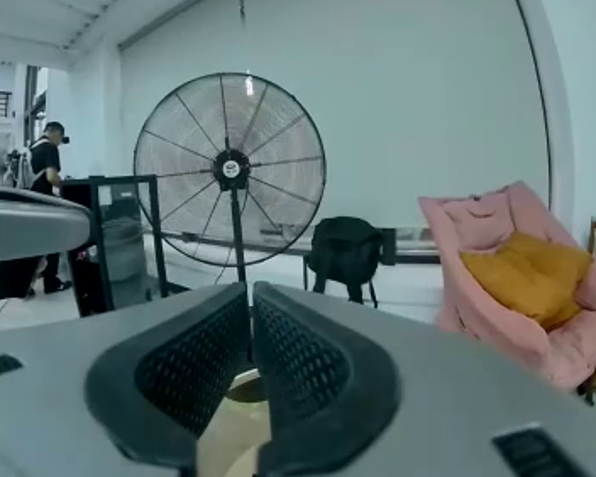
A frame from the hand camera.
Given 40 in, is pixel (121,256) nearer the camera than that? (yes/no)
No

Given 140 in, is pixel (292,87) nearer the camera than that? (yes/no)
Yes

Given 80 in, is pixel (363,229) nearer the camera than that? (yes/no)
Yes

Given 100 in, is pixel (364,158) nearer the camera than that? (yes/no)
Yes

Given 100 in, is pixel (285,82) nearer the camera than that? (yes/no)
Yes

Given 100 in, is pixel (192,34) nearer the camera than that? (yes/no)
Yes

